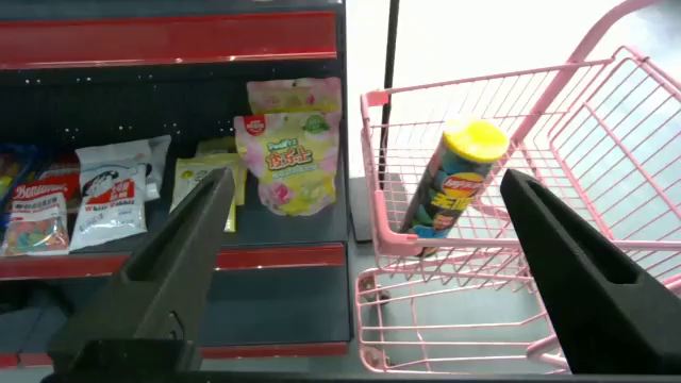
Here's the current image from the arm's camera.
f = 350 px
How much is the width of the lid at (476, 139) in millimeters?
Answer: About 64 mm
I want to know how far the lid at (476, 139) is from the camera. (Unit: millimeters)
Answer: About 357 mm
